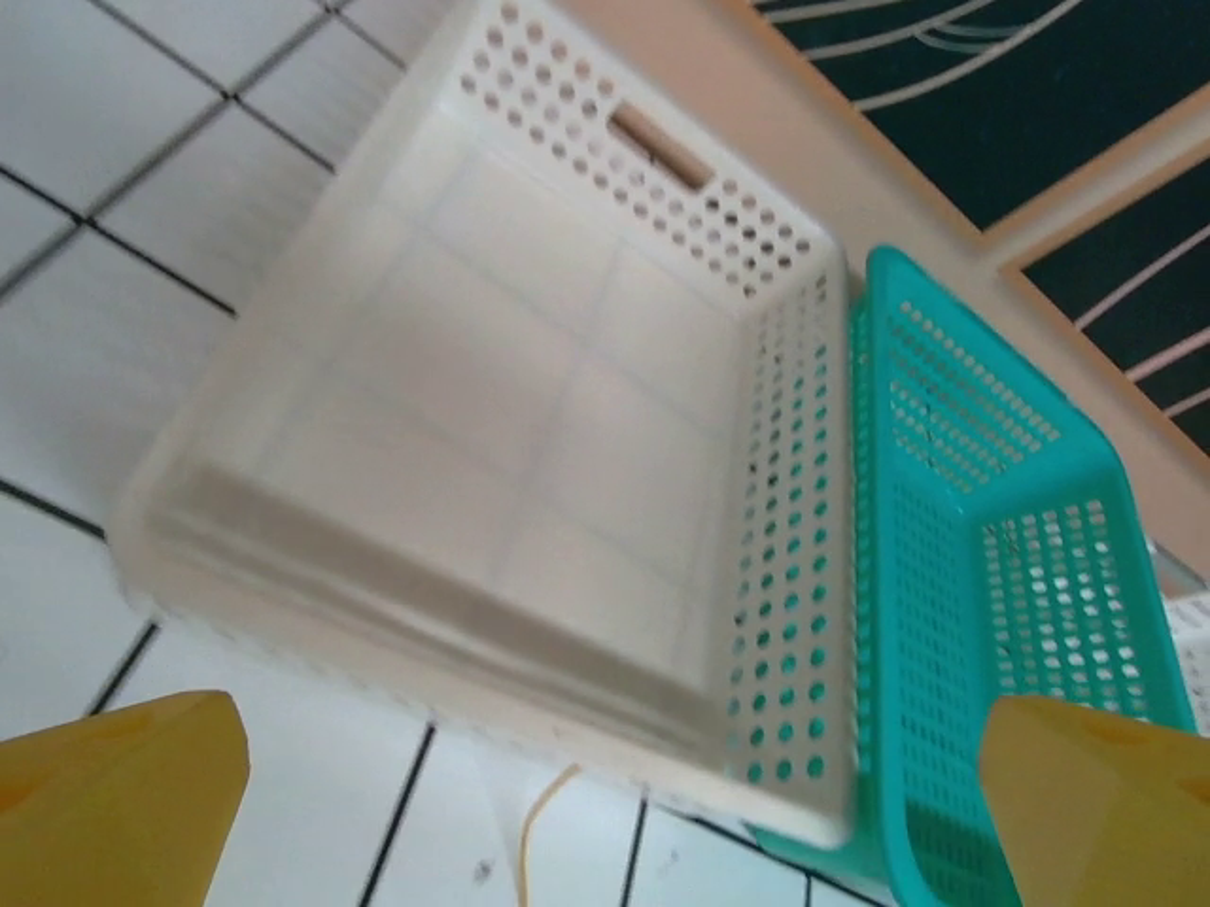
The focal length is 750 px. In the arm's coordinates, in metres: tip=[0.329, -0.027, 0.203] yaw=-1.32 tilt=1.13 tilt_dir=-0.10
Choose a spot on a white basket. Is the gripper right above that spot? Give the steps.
White basket: at (518, 420)
Going straight down, the gripper lands at: (242, 834)
Offset right in the picture ≈ 0.079 m
Offset up in the picture ≈ 0.179 m
Picture right, in the arm's axes = (cos(yaw), sin(yaw)) = (cos(-1.32), sin(-1.32)) = (0.248, -0.969)
Picture up, in the arm's axes = (-sin(yaw), cos(yaw)) = (0.969, 0.248)
Move = offset right × picture right + offset up × picture up = 0.079 × (0.248, -0.969) + 0.179 × (0.969, 0.248) = (0.193, -0.032) m
Target = tip + move = (0.329, -0.027) + (0.193, -0.032) = (0.522, -0.059) m
Length of the move = √(0.193² + (-0.032)²) = 0.196 m
Lined up (within 0.02 m)? 0.196 ≥ 0.02, so no
